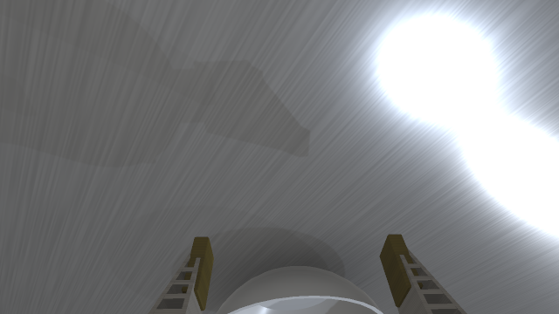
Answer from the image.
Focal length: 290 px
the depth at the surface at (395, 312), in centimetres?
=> 28.8 cm
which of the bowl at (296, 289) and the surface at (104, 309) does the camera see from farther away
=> The surface at (104, 309)
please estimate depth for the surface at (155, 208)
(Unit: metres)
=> 0.174 m
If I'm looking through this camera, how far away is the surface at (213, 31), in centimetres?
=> 11.3 cm
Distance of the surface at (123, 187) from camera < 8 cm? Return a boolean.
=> False
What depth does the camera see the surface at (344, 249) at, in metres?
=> 0.213 m
